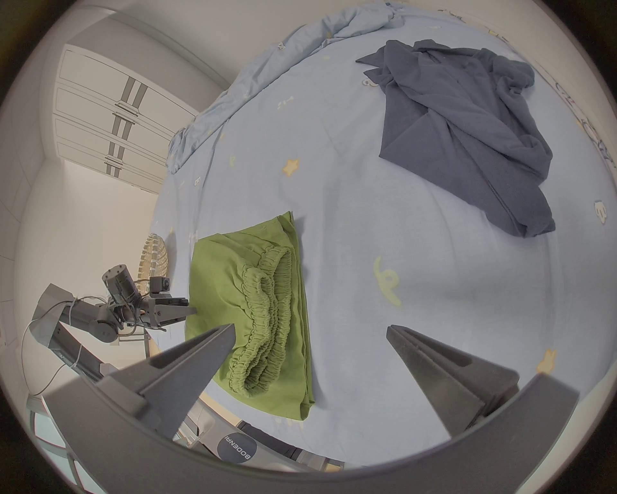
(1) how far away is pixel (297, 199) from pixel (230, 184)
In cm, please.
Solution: 21.8
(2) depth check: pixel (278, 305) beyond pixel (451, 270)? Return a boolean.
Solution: True
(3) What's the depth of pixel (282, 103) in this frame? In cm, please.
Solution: 34.1
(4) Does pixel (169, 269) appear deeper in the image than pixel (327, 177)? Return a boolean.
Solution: True
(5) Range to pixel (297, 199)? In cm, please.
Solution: 24.1
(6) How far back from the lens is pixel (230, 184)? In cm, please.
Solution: 35.7
